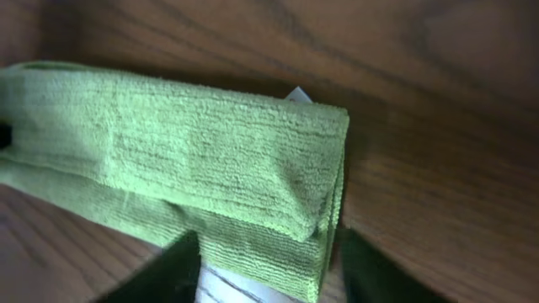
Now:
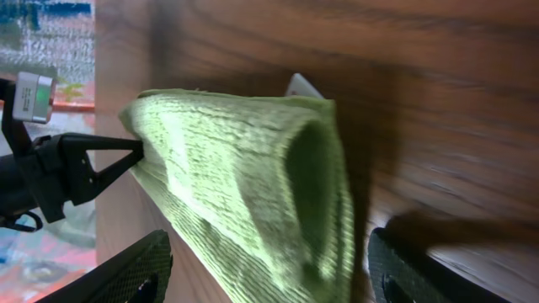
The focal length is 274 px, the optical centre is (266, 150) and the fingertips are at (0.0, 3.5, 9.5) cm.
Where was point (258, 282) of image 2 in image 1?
[265, 245]
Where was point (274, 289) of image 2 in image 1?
[287, 246]
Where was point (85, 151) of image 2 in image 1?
out of view
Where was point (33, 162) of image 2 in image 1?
out of view
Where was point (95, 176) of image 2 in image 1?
out of view
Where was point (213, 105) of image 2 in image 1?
[244, 97]
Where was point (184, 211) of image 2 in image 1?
[133, 203]
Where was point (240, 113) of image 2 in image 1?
[288, 107]
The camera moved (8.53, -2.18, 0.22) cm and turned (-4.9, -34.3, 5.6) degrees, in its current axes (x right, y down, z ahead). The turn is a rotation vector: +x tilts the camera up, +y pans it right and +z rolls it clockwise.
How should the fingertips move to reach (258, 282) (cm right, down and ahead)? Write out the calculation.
Match in image 1: (265, 245)
Lens distortion: small
Without the rotation = (265, 245) rotated by (4.9, 34.3, -5.6) degrees = (460, 227)
Shift in x = 460 − 258 = 202 px
Pixels from centre = 460 − 266 = 194 px
Depth = (focal length × move right − pixels from centre × move ahead) / shift = (274 × 8.53 − 194 × 0.22) / 202 = (2337.22 − 42.68) / 202 = 2294.54 / 202 = 11.4 cm
Right of the camera = (x − centre x) × depth / focal length = (258 − 266) × 11.4 / 274 = -0.3 cm
Down from the camera = (y − centre y) × depth / focal length = (282 − 150) × 11.4 / 274 = 5.5 cm
From the fingertips = (right, down, depth) − fingertips = (-0.3, 5.5, 11.4) − (0.0, 3.5, 9.5) = (-0.3, 2.0, 1.9) cm
Between the fingers? no
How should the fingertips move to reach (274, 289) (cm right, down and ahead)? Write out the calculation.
Match in image 1: (287, 246)
Lens distortion: small
Without the rotation = (287, 246) rotated by (4.9, 34.3, -5.6) degrees = (493, 230)
Shift in x = 493 − 274 = 219 px
Pixels from centre = 493 − 266 = 227 px
Depth = (focal length × move right − pixels from centre × move ahead) / shift = (274 × 8.53 − 227 × 0.22) / 219 = (2337.22 − 49.94) / 219 = 2287.28 / 219 = 10.4 cm
Right of the camera = (x − centre x) × depth / focal length = (274 − 266) × 10.4 / 274 = 0.3 cm
Down from the camera = (y − centre y) × depth / focal length = (289 − 150) × 10.4 / 274 = 5.3 cm
From the fingertips = (right, down, depth) − fingertips = (0.3, 5.3, 10.4) − (0.0, 3.5, 9.5) = (0.3, 1.8, 0.9) cm
Between the fingers? no
